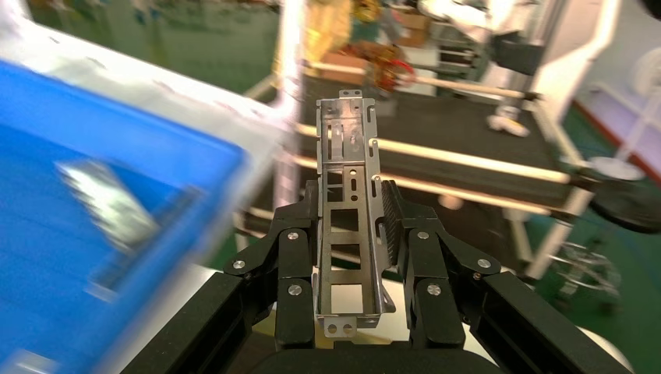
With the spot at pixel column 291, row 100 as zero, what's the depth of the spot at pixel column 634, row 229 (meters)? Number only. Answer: 0.81
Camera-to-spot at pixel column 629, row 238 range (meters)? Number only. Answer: 2.13
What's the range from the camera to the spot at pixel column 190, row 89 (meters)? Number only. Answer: 0.54
